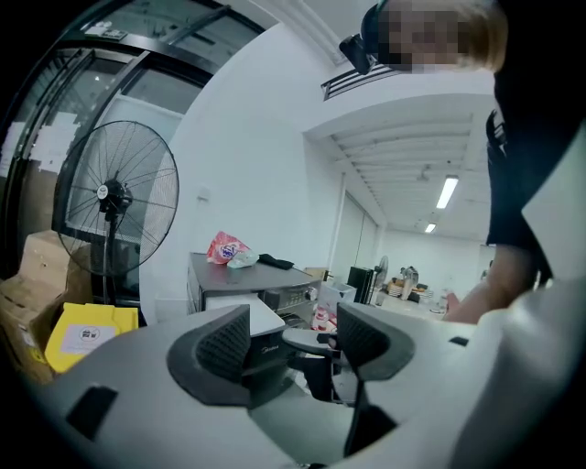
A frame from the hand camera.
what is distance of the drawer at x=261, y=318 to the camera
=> Somewhere near 35.3 centimeters.
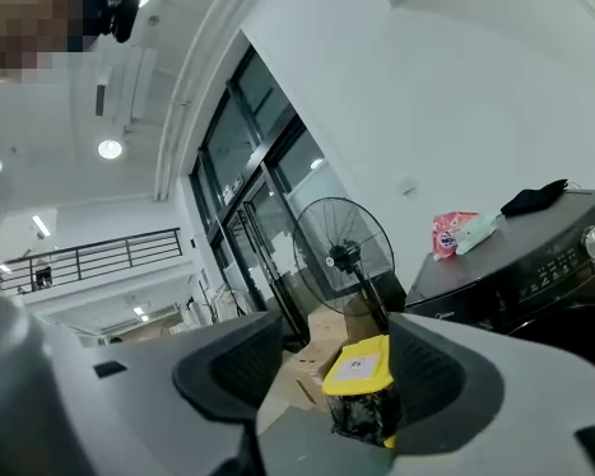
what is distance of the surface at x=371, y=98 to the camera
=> Somewhere near 106.9 centimeters.
